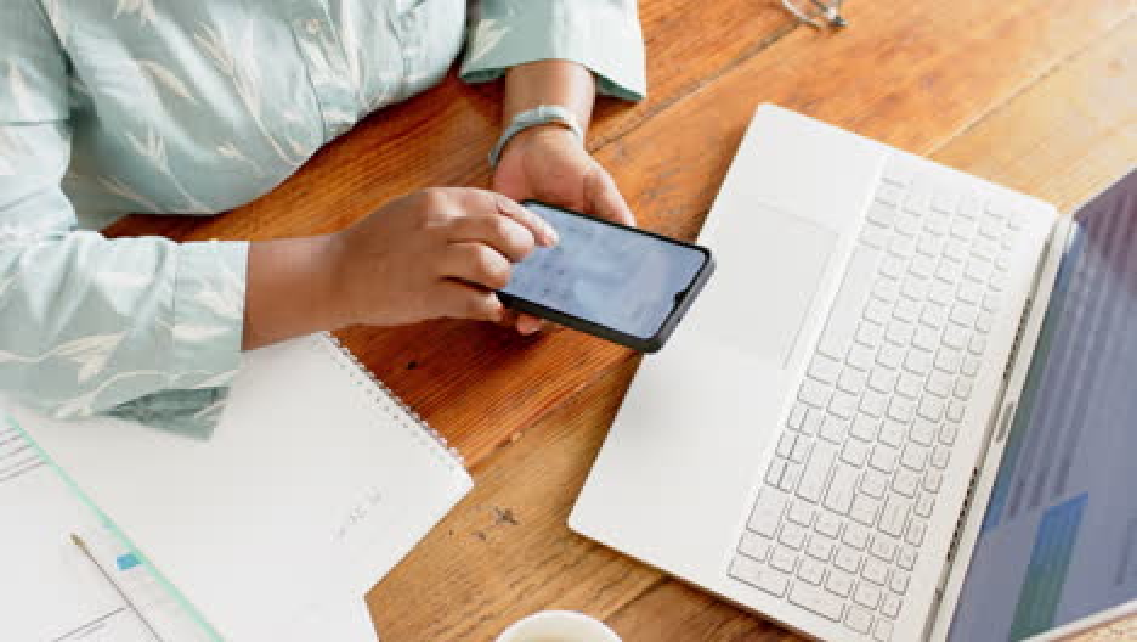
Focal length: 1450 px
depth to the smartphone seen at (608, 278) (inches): 44
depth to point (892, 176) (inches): 49
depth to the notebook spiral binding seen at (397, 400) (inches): 44
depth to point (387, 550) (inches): 42
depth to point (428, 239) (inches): 44
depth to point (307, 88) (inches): 46
